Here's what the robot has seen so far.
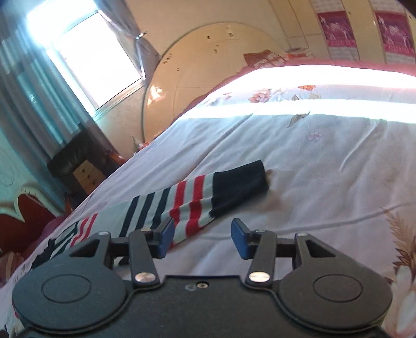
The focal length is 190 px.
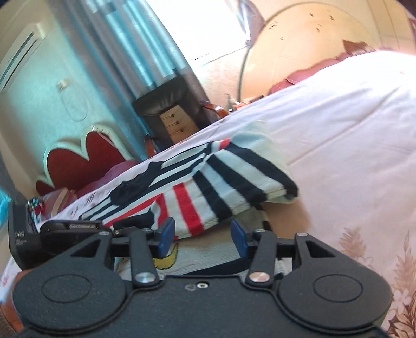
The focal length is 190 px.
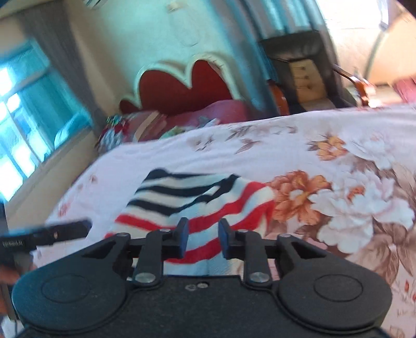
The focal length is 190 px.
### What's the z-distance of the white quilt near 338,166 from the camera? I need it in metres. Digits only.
0.236

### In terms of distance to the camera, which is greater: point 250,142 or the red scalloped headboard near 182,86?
red scalloped headboard near 182,86

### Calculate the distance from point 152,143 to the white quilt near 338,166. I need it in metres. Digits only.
0.505

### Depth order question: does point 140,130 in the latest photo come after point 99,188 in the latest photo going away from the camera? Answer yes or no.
yes

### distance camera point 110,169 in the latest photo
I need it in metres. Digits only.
0.548

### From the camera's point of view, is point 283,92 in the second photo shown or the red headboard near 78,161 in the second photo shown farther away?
red headboard near 78,161 in the second photo shown

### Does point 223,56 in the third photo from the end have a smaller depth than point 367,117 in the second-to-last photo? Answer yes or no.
no

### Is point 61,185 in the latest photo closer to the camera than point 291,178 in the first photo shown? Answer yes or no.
no

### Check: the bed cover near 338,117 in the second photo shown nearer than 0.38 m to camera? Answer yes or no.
yes

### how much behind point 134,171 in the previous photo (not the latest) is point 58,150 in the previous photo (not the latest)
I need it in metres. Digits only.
1.022

